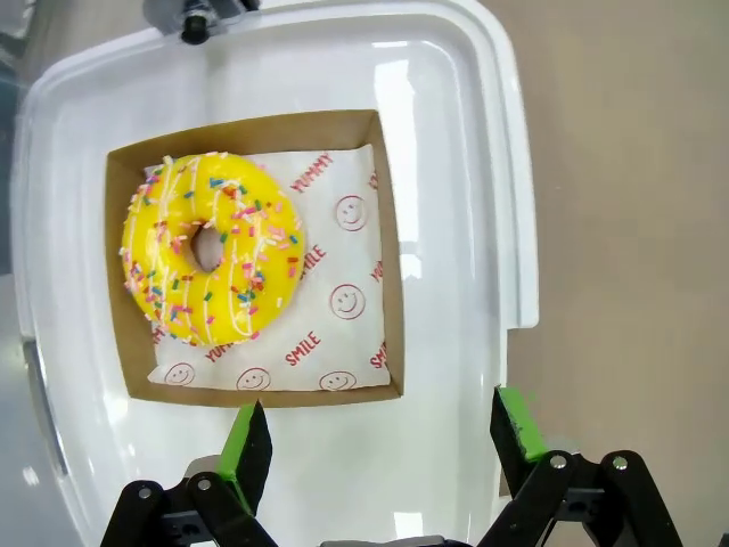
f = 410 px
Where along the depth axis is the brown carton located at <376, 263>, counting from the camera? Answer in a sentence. The photo places the brown carton located at <376, 263> at a depth of 8.1 inches.
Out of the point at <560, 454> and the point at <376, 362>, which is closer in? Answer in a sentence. Of the point at <560, 454> and the point at <376, 362>, the shallower in depth is the point at <560, 454>.
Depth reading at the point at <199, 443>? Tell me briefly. The point at <199, 443> sits 8.6 inches from the camera.
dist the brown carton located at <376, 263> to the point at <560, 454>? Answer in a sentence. Taking depth into account, the brown carton located at <376, 263> and the point at <560, 454> are 5.2 inches apart.
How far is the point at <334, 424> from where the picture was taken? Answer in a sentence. Looking through the camera, the point at <334, 424> is about 8.4 inches away.
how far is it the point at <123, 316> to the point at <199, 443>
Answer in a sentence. The real-world distance between the point at <123, 316> and the point at <199, 443> is approximately 3.5 inches.
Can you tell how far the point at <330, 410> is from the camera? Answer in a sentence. As far as I can tell, the point at <330, 410> is 8.4 inches from the camera.
